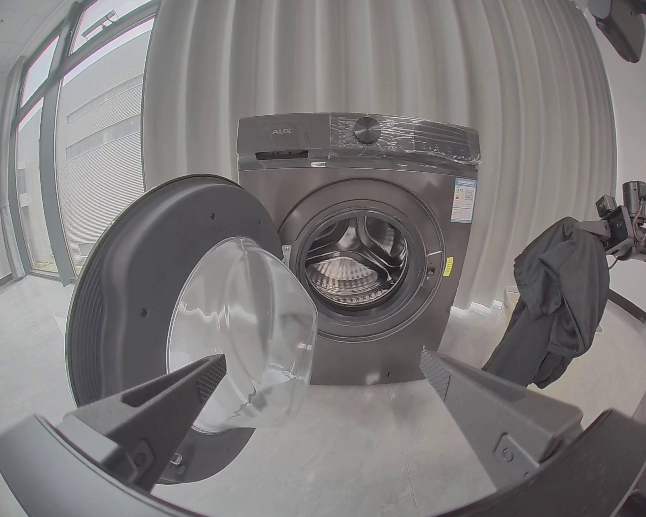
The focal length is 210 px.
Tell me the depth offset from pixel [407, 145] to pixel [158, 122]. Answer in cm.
From the viewpoint, pixel [158, 122] is farther than pixel [407, 145] by approximately 27.6 cm.
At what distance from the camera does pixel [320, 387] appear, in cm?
Relative to the camera, pixel [320, 387] sits at a depth of 68.5 cm.
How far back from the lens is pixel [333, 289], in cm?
From the viewpoint of this photo, pixel [333, 289] is 71.7 cm away.
